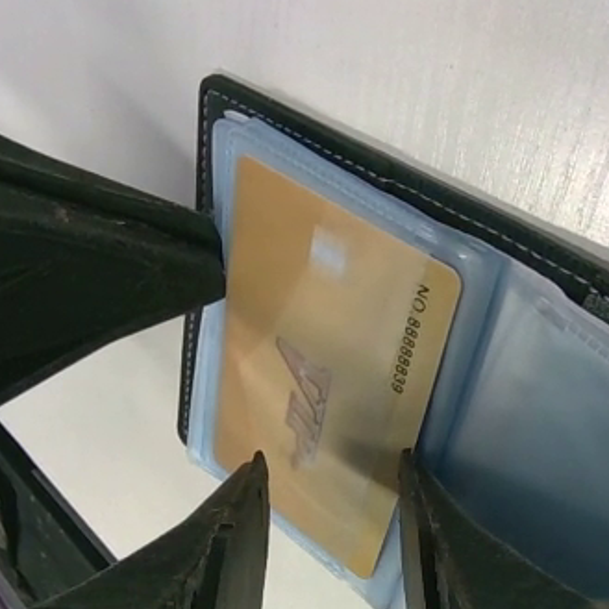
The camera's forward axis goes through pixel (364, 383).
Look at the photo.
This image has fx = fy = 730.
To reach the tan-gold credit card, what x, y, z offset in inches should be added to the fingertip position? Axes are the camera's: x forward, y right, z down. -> (-0.3, 0.1, -1.3)
